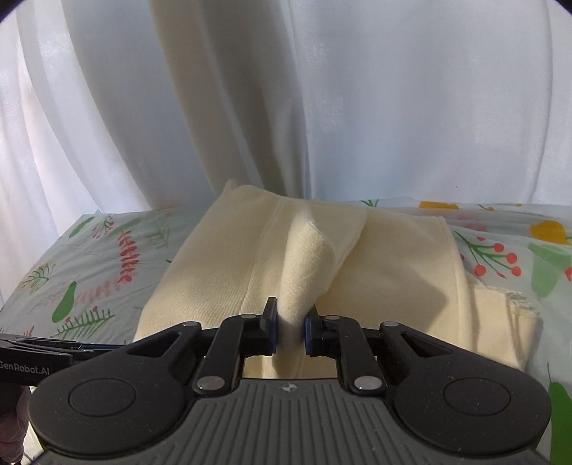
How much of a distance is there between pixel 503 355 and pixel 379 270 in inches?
4.94

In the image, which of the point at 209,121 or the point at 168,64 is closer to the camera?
the point at 168,64

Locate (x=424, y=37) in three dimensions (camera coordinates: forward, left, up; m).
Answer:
(0.190, -0.142, 0.215)

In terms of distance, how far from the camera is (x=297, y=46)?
0.238 meters

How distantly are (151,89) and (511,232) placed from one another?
499 mm

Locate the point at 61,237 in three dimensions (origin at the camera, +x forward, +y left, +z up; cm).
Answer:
(51.8, 60.5, 1.3)

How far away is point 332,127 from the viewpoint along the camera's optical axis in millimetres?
304

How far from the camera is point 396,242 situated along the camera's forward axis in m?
0.239

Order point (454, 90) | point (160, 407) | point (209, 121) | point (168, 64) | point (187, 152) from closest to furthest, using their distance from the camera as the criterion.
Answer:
point (160, 407) < point (454, 90) < point (168, 64) < point (209, 121) < point (187, 152)

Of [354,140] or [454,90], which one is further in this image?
[354,140]

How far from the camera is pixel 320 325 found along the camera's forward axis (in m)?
0.098

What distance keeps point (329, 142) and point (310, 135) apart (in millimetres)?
26

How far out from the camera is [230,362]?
0.065 metres

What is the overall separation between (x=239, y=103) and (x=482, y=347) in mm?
350

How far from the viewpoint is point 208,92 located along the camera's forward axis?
282mm

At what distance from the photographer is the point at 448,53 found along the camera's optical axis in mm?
193

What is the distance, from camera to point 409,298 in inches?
7.28

